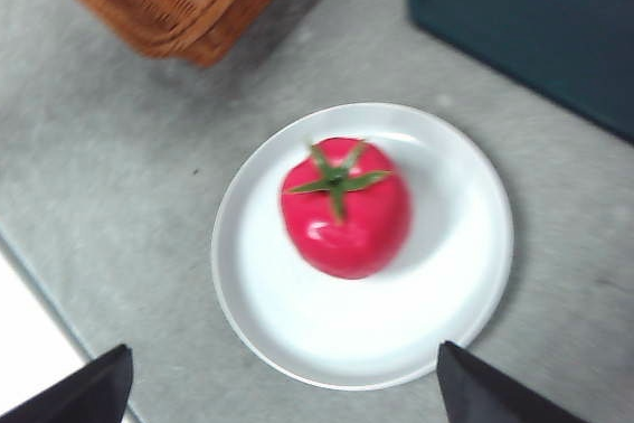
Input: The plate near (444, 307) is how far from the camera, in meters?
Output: 0.30 m
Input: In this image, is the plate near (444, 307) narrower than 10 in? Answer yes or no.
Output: Yes
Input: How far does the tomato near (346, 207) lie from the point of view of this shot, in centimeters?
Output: 28 cm
